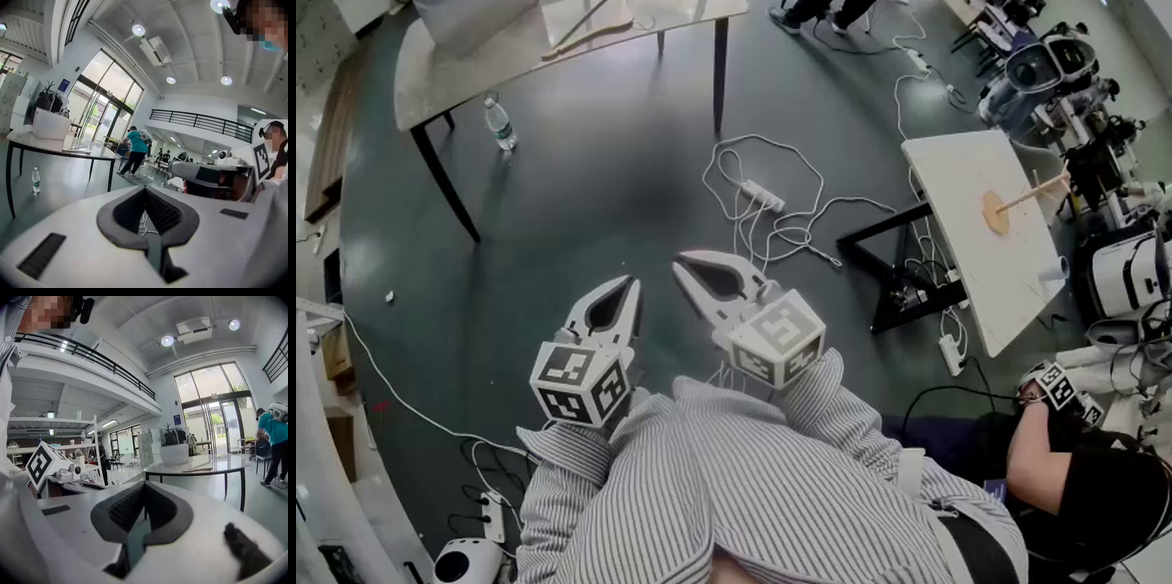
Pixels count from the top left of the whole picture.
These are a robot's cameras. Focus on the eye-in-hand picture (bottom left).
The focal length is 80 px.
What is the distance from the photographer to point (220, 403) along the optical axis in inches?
111.69

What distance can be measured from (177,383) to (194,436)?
2988mm

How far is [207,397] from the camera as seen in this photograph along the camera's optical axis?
3.077 meters

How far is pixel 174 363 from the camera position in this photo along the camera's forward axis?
319.9 cm

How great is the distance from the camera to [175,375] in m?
3.791

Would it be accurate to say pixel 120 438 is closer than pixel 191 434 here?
No

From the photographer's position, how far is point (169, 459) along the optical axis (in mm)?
1004

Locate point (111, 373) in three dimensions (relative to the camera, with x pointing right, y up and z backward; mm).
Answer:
(-832, 1679, -1737)

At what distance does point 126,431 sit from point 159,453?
2779 mm

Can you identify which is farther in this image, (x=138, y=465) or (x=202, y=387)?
(x=138, y=465)

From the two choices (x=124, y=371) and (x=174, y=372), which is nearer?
(x=124, y=371)

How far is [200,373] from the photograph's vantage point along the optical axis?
313.6 cm

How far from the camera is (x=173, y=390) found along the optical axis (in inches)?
147.70

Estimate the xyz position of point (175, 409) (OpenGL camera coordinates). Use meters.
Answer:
(1.483, 1.460, -3.771)

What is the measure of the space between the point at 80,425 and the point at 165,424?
3.520 meters

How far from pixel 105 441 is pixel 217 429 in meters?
6.315

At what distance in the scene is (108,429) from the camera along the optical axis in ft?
17.606
